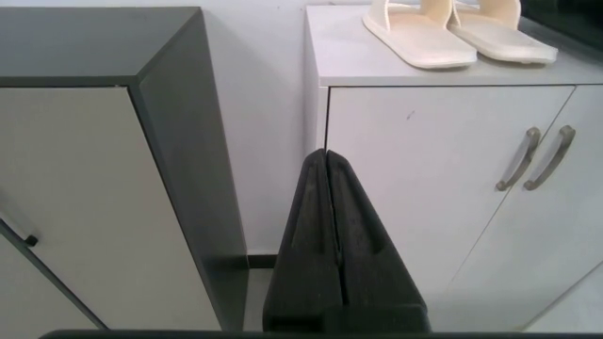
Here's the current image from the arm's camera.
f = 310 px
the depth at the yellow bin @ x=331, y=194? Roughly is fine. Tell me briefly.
I can't see the yellow bin here.

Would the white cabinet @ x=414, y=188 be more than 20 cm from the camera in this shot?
yep

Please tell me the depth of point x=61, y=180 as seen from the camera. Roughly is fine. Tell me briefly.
Close to 37 cm.

